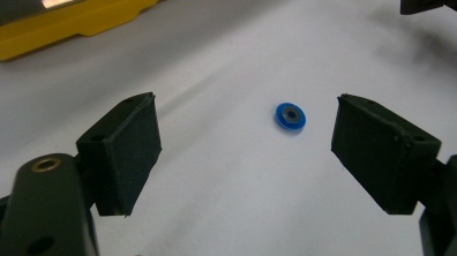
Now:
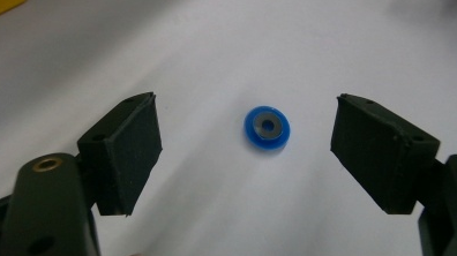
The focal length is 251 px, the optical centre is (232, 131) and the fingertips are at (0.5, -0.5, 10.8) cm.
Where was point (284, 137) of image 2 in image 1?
[302, 123]
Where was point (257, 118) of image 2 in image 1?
[284, 109]
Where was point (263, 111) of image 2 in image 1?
[287, 105]
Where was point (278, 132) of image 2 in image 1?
[298, 119]
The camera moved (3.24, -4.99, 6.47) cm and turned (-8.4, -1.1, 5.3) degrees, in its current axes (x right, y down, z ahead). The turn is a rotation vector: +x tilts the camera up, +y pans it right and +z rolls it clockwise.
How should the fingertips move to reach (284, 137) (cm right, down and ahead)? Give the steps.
Same point in image 1: (302, 123)
Lens distortion: small
With the camera's turn undone = (302, 123) rotated by (8.4, 1.1, -5.3) degrees = (306, 79)
Disparity in y = 79 - 137 = -58 px
Pixels from centre = 79 - 131 = -52 px
Depth = (focal length * move down - pixels from centre * move ahead) / disparity = (251 * (-4.99) - (-52) * 6.47) / (-58) = (-1252.49 - (-336.44)) / (-58) = -916.05 / (-58) = 15.8 cm
Right of the camera = (x - centre x) * depth / focal length = (284 - 232) * 15.8 / 251 = 3.3 cm
Down from the camera = (y - centre y) * depth / focal length = (137 - 131) * 15.8 / 251 = 0.4 cm
From the fingertips = (right, down, depth) - fingertips = (3.3, 0.4, 15.8) - (0.5, -0.5, 10.8) = (2.8, 0.9, 5.0) cm
If I closed now, would that point be between the fingertips? no
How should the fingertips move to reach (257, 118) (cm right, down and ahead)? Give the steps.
Same point in image 1: (284, 109)
Lens distortion: small
With the camera's turn undone = (284, 109) rotated by (8.4, 1.1, -5.3) degrees = (286, 66)
Disparity in y = 66 - 118 = -52 px
Pixels from centre = 66 - 131 = -65 px
Depth = (focal length * move down - pixels from centre * move ahead) / disparity = (251 * (-4.99) - (-65) * 6.47) / (-52) = (-1252.49 - (-420.55)) / (-52) = -831.94 / (-52) = 16.0 cm
Right of the camera = (x - centre x) * depth / focal length = (257 - 232) * 16.0 / 251 = 1.6 cm
Down from the camera = (y - centre y) * depth / focal length = (118 - 131) * 16.0 / 251 = -0.8 cm
From the fingertips = (right, down, depth) - fingertips = (1.6, -0.8, 16.0) - (0.5, -0.5, 10.8) = (1.1, -0.3, 5.2) cm
If I closed now, would that point be between the fingertips? no
